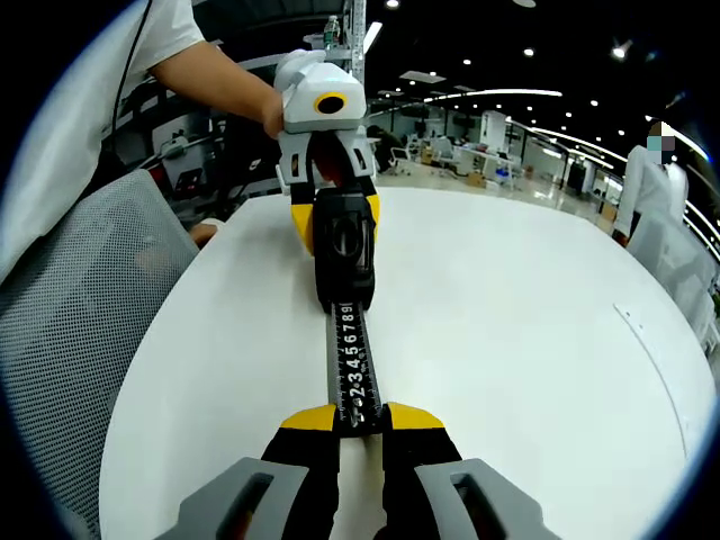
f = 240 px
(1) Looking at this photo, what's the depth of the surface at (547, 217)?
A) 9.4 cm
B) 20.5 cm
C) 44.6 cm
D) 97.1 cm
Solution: C)
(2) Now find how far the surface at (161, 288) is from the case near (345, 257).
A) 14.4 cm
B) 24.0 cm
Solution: B)
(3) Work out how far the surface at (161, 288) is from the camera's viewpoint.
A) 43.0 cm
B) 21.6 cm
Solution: B)
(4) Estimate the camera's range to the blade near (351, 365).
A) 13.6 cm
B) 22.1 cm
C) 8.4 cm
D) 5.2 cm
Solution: A)
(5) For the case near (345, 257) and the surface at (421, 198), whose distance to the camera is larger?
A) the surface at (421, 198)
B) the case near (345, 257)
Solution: A)
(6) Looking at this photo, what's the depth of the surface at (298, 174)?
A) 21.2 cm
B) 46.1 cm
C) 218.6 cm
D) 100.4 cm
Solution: A)
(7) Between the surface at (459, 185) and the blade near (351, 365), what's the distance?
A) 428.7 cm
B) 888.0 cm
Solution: A)
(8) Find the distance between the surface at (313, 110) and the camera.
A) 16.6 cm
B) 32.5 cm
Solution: A)
